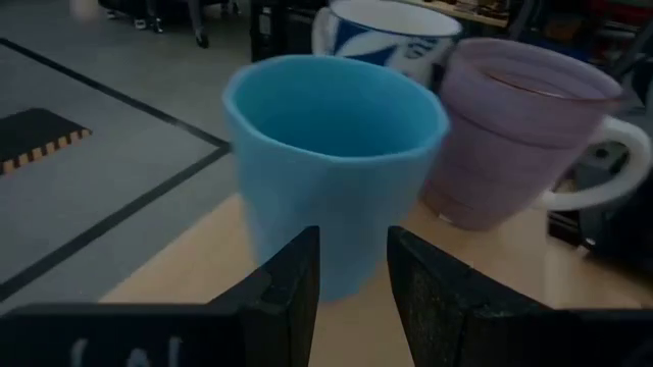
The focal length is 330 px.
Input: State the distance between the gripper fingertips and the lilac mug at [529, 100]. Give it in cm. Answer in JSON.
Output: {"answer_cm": 11.1}
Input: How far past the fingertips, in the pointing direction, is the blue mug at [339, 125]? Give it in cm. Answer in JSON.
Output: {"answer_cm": 7.7}
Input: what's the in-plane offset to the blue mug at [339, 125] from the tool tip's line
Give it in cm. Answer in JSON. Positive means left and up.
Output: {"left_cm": 0.5, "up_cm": 2.6}
